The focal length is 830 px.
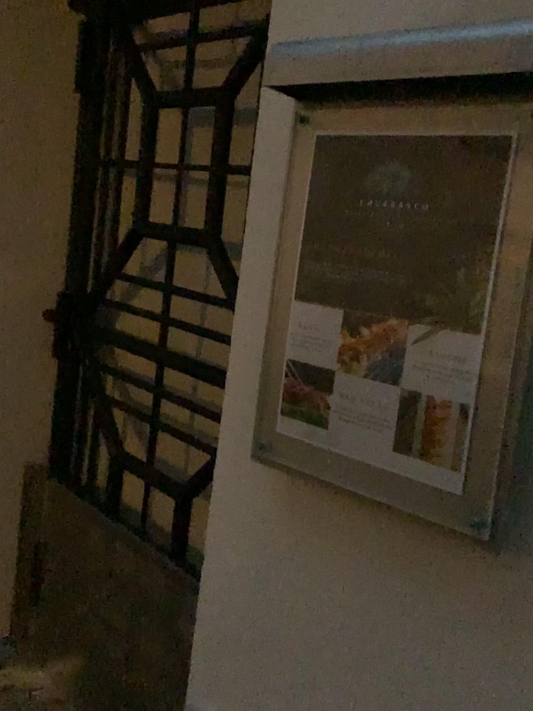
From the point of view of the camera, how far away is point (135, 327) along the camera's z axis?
2356 mm

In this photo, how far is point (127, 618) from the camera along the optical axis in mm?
2139

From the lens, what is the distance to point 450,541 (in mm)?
1041

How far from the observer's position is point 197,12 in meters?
2.12

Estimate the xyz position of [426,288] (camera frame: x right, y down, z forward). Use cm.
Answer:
(19, -8, 99)

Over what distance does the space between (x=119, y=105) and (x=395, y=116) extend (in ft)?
5.29

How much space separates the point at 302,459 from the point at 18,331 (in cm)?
162

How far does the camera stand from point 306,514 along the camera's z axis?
120cm

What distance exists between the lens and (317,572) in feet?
3.89

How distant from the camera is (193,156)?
2.16 m

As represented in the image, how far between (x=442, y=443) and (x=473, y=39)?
461 mm

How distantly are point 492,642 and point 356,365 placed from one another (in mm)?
368

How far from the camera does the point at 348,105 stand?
1.07m

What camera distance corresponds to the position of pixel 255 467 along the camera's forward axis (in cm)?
125

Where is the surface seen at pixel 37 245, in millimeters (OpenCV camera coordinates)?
(-696, -335, 2506)

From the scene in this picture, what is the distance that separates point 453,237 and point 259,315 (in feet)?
1.15

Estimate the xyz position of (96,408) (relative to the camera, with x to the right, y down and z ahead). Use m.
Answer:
(-0.51, 0.16, 2.51)

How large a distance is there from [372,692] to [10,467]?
1741 mm
